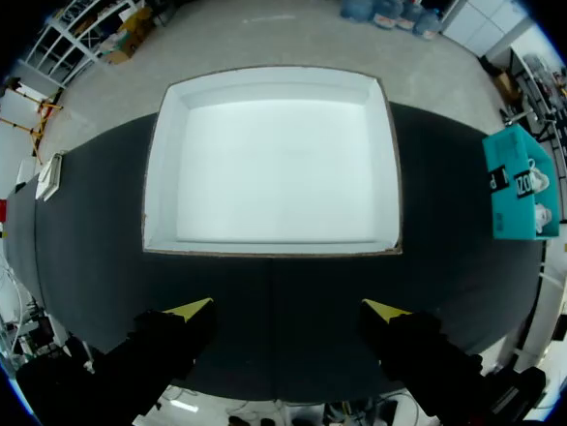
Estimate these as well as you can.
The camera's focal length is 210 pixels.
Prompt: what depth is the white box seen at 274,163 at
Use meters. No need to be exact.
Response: I'd say 0.36 meters.

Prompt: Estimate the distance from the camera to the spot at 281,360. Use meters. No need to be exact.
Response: Estimated at 0.33 meters.

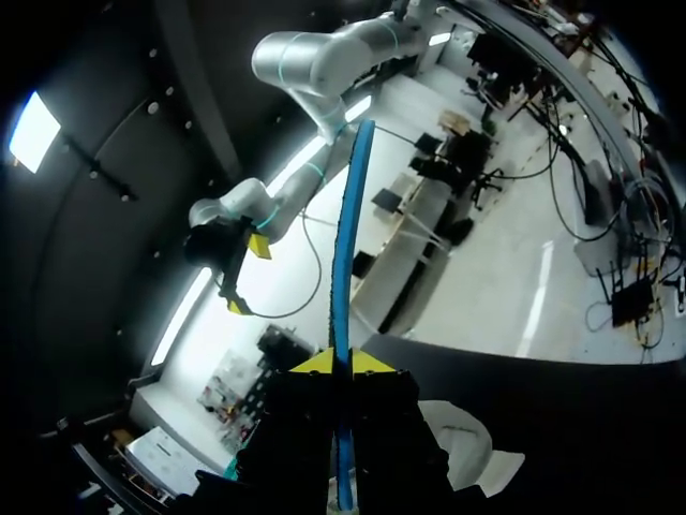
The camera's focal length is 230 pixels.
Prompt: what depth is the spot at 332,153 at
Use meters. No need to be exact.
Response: I'd say 0.61 meters.

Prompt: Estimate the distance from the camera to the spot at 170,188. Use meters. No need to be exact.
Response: Estimated at 2.10 meters.

